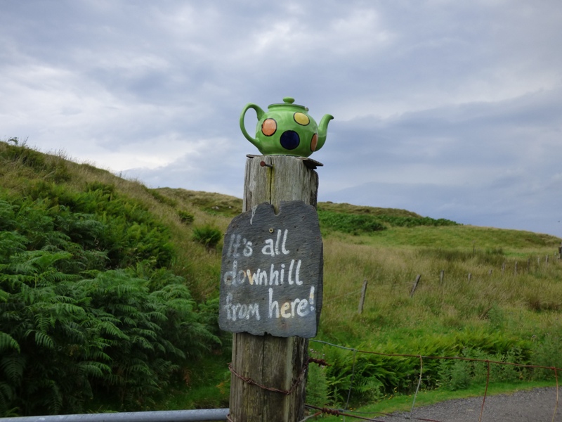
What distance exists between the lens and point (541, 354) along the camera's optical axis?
9.13m

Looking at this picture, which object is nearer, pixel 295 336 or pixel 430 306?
pixel 295 336

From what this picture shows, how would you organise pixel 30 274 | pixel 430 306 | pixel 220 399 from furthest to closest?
pixel 430 306
pixel 220 399
pixel 30 274

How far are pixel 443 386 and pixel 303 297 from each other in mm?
7167

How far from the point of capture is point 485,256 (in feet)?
76.9

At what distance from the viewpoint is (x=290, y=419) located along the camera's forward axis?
2.44 metres

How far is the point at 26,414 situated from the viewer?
483 cm

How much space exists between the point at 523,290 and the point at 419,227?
26313 millimetres

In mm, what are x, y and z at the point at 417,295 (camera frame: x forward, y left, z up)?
(13859, -3981, -2446)

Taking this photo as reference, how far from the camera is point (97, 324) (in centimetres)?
541

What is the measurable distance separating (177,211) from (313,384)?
472 inches

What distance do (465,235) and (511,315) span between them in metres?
26.4

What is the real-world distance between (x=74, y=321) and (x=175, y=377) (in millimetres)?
2069

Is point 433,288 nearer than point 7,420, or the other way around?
point 7,420

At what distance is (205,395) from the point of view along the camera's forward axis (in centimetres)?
669

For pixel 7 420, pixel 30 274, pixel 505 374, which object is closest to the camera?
pixel 7 420

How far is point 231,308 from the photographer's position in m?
2.47

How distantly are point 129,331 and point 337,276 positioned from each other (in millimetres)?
9231

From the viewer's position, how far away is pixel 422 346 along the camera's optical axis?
9.28 m

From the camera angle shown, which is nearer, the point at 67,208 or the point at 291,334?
the point at 291,334

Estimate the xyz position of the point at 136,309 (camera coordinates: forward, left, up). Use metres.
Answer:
(6.11, 1.85, -1.27)

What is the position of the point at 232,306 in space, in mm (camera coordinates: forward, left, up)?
(2467, 253, -494)

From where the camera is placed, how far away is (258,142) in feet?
10.5
